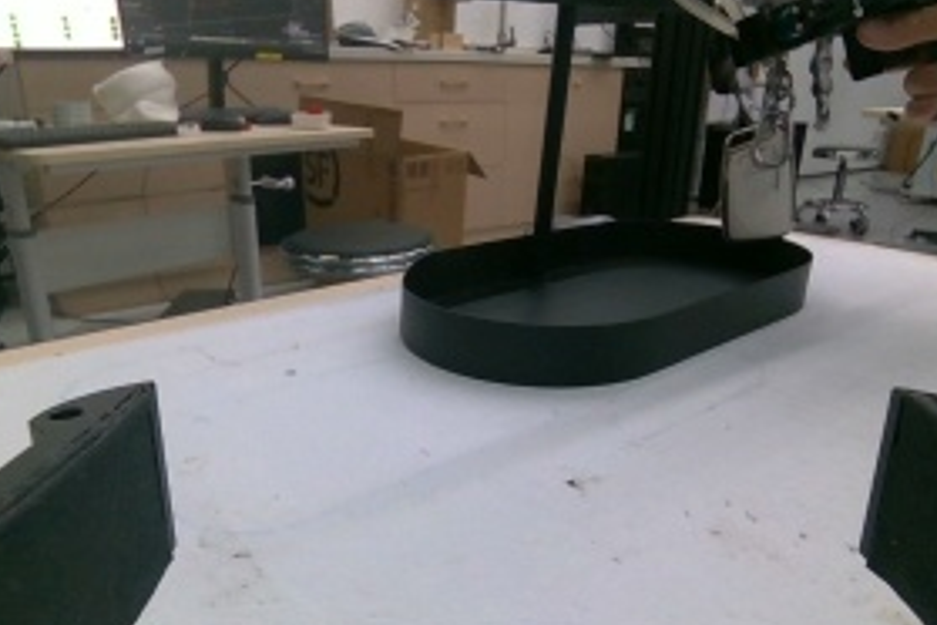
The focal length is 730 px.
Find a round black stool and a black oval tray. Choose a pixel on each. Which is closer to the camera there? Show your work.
Round black stool: at (367, 250), depth ≈ 137.6 cm
Black oval tray: at (579, 307), depth ≈ 44.9 cm
Depths: 44.9 < 137.6
Answer: black oval tray
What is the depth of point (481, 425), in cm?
30.2
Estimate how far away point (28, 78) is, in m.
2.03
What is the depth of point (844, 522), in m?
0.24
